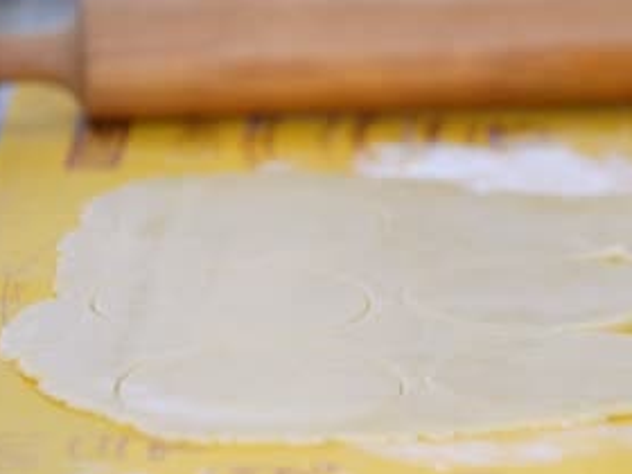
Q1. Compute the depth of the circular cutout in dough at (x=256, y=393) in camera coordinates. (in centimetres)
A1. 88.9 cm

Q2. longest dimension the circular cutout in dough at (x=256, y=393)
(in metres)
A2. 0.090 m

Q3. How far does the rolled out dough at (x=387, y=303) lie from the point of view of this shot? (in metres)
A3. 0.957 m

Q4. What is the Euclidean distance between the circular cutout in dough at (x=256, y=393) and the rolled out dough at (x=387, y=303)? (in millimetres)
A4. 82 mm

